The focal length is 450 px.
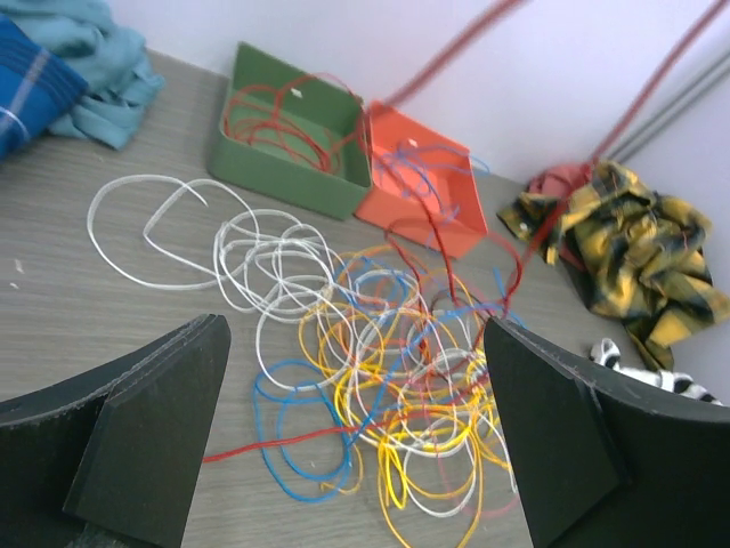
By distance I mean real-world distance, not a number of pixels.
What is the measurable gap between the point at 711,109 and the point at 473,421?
72.2 centimetres

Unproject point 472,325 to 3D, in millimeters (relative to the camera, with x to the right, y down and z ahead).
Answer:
(136, 63, 572)

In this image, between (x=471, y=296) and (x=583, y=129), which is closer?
(x=471, y=296)

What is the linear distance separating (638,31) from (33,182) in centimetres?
82.8

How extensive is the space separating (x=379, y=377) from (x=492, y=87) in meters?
0.53

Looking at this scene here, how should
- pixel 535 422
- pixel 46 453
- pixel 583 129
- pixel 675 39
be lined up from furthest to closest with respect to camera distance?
pixel 583 129 → pixel 675 39 → pixel 535 422 → pixel 46 453

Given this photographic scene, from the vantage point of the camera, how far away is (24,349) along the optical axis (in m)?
0.31

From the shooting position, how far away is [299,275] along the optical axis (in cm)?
47.5

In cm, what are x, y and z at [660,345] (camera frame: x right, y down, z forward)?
(46.9, 11.0, 70.5)

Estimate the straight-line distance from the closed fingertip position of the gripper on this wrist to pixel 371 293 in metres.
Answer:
0.36

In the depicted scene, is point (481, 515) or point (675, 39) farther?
point (675, 39)

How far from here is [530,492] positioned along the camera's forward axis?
112 mm

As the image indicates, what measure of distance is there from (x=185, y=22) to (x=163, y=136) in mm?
176

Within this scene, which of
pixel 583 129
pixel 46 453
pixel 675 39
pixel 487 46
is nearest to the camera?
pixel 46 453

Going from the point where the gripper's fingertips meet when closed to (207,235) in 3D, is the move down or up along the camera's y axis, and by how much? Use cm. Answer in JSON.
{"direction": "up", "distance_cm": 5.9}

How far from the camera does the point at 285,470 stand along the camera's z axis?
1.144ft

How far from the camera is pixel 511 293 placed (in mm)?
663

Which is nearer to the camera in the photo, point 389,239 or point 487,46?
point 389,239

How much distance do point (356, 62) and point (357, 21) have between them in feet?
0.19

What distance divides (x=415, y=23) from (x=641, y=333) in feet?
2.02

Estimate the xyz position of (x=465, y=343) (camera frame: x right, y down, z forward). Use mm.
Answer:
(122, 81, 546)

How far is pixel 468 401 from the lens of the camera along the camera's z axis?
0.49 m

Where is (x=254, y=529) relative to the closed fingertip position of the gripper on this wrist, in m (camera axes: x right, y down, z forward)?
(-0.075, 0.161, 0.165)

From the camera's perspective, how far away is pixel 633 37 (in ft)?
2.27

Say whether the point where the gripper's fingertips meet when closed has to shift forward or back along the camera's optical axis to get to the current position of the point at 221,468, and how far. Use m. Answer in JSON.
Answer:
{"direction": "forward", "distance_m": 0.178}

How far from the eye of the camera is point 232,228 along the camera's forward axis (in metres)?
0.47

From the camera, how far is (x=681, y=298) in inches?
27.96
